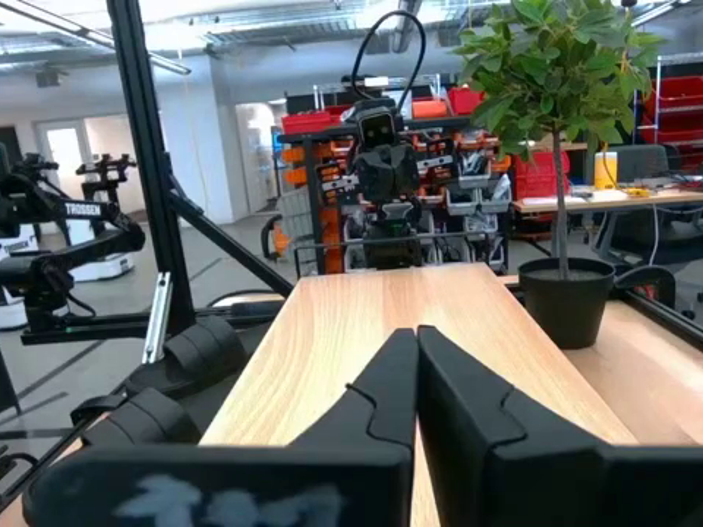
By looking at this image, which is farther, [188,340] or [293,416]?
[188,340]

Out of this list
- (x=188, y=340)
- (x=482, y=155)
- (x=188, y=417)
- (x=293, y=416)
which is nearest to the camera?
(x=293, y=416)

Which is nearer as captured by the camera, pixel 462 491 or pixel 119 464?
pixel 119 464

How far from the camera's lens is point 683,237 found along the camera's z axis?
2.406 m

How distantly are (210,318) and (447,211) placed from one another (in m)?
1.765

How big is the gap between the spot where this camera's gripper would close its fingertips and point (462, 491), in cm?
4.2

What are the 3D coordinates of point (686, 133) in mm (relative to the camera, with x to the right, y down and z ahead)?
(2593, -1004, 3554)

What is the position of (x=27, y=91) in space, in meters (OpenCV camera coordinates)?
(-3.100, -1.644, 4.585)

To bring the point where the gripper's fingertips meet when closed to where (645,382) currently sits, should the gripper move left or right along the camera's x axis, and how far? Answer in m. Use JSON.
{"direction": "right", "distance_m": 0.302}

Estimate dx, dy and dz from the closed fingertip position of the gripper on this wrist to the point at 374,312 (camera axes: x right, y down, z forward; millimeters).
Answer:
(4, 20, 267)

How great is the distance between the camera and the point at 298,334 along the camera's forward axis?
34.5 cm

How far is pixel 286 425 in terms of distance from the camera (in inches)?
9.23

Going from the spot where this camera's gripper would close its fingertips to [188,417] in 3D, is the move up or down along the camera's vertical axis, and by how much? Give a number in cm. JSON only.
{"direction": "down", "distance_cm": 12.2}

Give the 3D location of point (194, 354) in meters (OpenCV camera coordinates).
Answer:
(-0.188, 0.110, 0.571)

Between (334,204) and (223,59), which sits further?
(223,59)

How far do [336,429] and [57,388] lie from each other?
9.227 feet

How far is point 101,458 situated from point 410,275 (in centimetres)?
43.3

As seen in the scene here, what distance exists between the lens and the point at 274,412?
0.244 m

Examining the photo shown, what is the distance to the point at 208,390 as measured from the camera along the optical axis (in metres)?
0.562

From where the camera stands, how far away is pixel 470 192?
2.178 metres

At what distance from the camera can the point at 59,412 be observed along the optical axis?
214.7 centimetres

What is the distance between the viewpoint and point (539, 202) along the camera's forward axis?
2.129 m

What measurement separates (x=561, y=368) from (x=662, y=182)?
8.448ft

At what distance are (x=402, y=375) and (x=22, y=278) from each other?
0.871m

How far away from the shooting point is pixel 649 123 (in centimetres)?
359.4

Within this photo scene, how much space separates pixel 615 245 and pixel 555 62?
248.0cm

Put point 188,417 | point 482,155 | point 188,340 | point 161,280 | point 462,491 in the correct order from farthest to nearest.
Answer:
1. point 482,155
2. point 161,280
3. point 188,340
4. point 188,417
5. point 462,491
